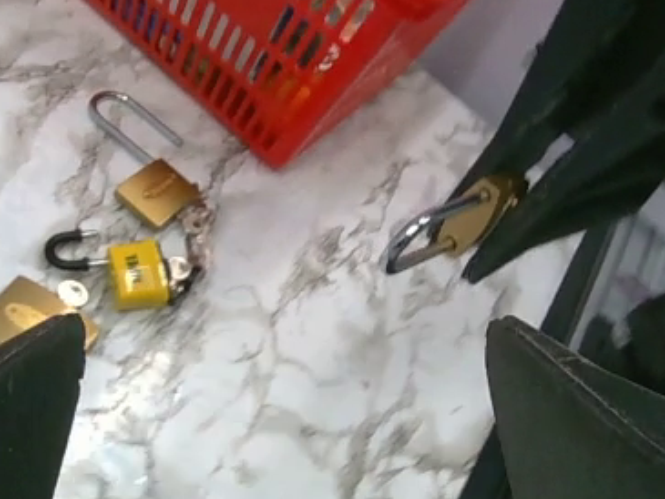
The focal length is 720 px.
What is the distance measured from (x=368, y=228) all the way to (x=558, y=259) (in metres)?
0.24

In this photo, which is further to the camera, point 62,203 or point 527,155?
point 62,203

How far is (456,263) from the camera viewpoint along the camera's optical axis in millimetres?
698

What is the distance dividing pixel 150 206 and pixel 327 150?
0.21m

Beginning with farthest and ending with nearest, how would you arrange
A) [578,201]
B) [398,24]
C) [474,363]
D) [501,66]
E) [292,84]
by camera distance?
[501,66] > [474,363] > [292,84] > [398,24] > [578,201]

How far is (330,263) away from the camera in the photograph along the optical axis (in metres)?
0.62

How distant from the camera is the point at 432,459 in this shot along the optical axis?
559 millimetres

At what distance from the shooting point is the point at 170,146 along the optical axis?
609mm

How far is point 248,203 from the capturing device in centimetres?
61.6

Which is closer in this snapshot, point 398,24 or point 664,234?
point 398,24

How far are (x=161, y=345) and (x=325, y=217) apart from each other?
0.683 ft

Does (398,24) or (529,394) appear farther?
(398,24)

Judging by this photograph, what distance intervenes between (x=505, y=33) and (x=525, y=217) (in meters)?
0.66

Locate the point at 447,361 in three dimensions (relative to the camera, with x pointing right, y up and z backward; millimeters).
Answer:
(99, -97, -623)

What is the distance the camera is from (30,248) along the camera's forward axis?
0.50 meters

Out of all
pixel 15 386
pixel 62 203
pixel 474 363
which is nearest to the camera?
pixel 15 386

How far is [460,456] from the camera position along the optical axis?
0.57m

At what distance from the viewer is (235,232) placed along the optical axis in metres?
0.59

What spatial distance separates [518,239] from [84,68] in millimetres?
492

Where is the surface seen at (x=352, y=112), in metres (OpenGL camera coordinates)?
(0.020, 0.139, -0.724)

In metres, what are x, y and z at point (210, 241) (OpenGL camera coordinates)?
(-0.099, 0.007, -0.575)

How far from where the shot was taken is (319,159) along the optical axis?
0.69 meters

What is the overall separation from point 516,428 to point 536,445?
1.1 cm
